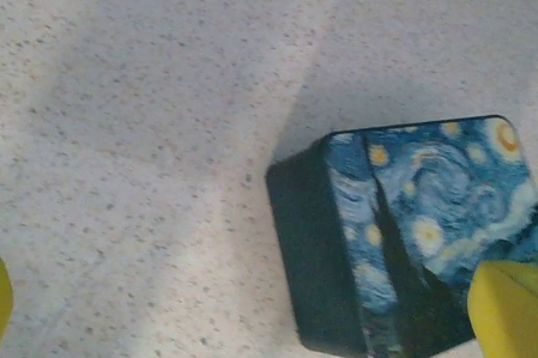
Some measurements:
gripper lateral delta to the blue-and-yellow swirly-painted tin box @ <424, 232>: Right 10.9 cm
